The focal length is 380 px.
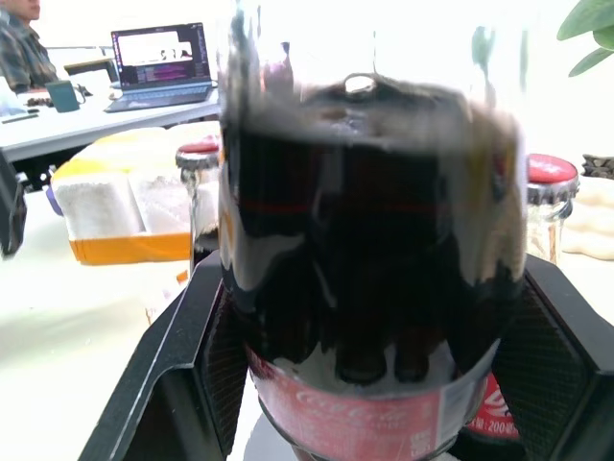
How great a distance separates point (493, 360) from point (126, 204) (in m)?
0.38

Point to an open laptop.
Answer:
[160,64]

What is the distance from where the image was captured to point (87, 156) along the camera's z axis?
432 millimetres

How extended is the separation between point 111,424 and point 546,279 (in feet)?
0.25

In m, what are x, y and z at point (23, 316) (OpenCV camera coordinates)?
(-0.270, 0.084, 0.362)

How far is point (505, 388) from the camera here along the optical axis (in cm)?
7.3

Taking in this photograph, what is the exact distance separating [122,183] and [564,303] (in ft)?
1.27

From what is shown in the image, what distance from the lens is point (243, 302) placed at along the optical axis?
63 millimetres

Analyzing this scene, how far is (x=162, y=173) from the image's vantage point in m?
0.37

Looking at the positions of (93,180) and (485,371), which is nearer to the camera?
(485,371)

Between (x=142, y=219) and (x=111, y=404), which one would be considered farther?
(x=142, y=219)

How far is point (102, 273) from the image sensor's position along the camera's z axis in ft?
1.37

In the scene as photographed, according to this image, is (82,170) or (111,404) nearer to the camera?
(111,404)

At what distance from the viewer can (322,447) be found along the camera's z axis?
0.07m

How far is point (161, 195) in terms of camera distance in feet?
1.25

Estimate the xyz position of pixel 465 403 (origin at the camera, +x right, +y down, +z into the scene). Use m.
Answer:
(0.029, 0.031, 0.067)

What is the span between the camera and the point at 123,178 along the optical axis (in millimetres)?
374

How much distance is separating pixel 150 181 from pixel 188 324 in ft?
1.13
